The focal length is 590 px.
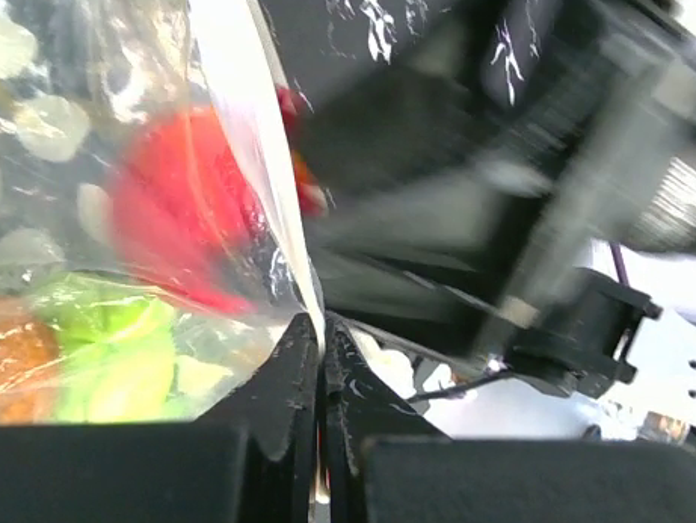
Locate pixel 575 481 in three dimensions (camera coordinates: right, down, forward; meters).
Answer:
(0.013, 0.012, 0.034)

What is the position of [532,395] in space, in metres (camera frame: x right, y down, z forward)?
(0.207, 0.150, 0.668)

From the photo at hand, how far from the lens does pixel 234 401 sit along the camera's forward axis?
0.295 ft

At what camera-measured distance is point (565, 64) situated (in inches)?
4.86

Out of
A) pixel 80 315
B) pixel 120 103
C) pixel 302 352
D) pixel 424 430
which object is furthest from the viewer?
pixel 120 103

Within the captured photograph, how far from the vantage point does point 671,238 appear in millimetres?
173

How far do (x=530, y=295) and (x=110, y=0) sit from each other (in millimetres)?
226

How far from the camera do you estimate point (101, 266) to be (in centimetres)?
25.7

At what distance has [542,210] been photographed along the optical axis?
145 millimetres

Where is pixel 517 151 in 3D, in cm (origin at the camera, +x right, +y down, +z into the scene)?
(3.8, -2.5, 13.4)

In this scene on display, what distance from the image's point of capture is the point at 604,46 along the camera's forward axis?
0.116 metres

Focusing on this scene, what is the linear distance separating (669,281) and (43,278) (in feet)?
2.416

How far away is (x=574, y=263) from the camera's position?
0.515 feet

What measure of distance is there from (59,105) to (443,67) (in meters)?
0.170

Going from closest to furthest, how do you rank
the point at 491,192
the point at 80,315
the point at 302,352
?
the point at 302,352 < the point at 491,192 < the point at 80,315

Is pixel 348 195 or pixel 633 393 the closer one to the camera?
pixel 348 195

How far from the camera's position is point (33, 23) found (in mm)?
241

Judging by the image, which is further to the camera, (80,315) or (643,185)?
(80,315)

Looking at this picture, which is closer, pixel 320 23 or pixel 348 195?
pixel 348 195

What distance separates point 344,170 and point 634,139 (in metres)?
0.076

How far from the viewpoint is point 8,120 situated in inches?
9.44

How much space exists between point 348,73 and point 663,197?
24.9cm
